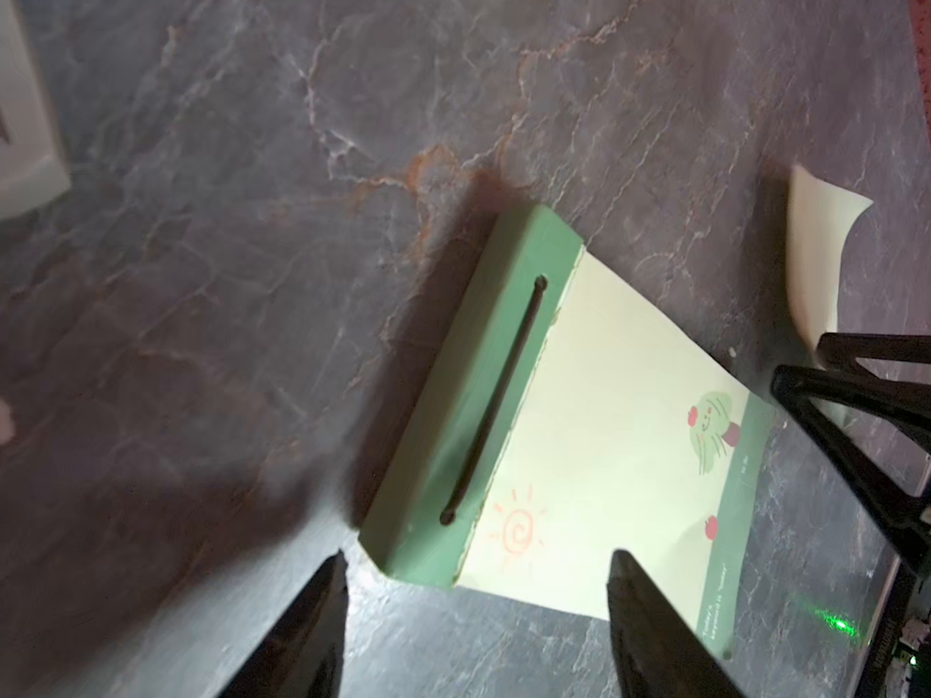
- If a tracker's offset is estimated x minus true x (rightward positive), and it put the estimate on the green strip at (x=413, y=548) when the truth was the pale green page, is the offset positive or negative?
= negative
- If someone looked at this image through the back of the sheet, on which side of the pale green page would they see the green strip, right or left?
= right
